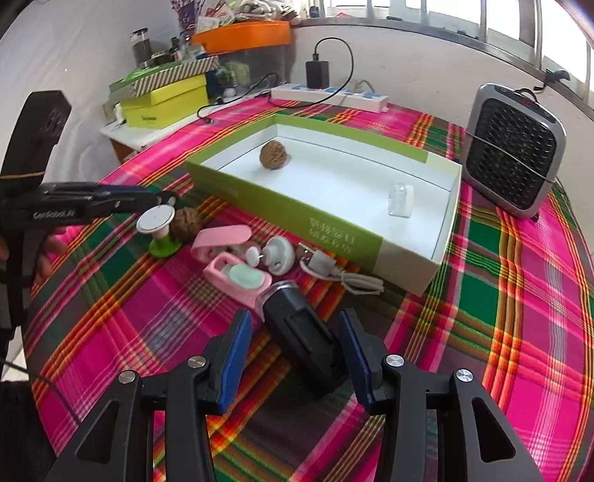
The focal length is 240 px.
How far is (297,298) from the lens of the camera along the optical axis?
126 mm

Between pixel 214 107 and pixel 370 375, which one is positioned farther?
pixel 214 107

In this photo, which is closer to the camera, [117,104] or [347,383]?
[347,383]

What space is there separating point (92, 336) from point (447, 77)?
707 millimetres

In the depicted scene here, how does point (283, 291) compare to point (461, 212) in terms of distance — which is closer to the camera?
point (283, 291)

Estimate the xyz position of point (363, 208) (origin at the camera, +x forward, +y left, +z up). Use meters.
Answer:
(0.202, -0.057, 0.028)

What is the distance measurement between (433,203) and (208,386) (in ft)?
0.746

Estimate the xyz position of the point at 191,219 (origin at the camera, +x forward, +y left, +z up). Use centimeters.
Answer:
(18.0, 8.4, 1.8)

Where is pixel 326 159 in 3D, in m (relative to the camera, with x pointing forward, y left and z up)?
(0.263, -0.034, 0.093)

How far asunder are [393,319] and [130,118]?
768 mm

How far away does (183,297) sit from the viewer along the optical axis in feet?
0.504

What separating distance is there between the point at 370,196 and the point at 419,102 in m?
0.440

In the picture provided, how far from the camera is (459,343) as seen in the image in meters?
0.118

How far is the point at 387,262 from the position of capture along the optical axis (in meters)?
0.140

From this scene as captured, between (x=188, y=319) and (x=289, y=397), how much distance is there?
0.081 metres

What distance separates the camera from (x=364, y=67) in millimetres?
484

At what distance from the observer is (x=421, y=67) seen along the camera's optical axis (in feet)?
1.301

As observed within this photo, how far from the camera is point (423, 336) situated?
0.125 metres

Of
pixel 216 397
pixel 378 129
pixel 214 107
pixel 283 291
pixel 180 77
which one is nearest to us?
pixel 216 397

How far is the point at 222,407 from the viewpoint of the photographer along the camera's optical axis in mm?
60

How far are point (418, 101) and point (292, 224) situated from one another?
51.8 centimetres

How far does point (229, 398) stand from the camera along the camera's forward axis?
66 mm

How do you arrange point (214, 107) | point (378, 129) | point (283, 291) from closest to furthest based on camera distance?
point (283, 291) < point (378, 129) < point (214, 107)
